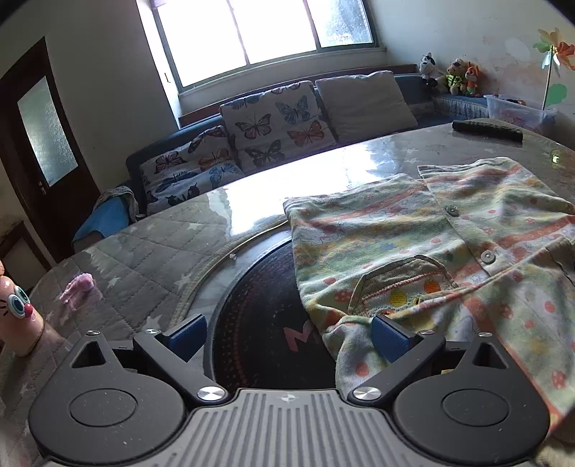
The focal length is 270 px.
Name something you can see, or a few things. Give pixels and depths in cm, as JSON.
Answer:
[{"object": "patterned shirt", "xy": [431, 245], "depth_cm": 20.7}, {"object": "table", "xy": [151, 245], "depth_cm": 34.7}]

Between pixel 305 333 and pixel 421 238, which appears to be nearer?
pixel 305 333

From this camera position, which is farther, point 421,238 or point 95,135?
point 95,135

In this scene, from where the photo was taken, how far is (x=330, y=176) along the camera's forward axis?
367 mm

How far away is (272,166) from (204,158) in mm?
421

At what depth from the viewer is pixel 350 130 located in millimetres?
1536

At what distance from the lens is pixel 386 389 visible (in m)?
0.060

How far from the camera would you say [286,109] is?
1447 millimetres

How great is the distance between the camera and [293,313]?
19.7 cm

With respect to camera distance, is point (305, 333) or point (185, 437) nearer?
point (185, 437)

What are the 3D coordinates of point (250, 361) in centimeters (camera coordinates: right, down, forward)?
(-2.7, 7.5, 17.2)

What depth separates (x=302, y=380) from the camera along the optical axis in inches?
5.98

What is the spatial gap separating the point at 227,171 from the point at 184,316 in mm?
1326

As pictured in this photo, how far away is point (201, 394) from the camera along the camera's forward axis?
0.058 meters

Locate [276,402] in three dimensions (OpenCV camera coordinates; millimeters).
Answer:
(-3, 35, 55)

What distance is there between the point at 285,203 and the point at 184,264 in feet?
0.438

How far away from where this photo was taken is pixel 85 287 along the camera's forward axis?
0.953ft

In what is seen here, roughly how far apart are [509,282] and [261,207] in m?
0.288
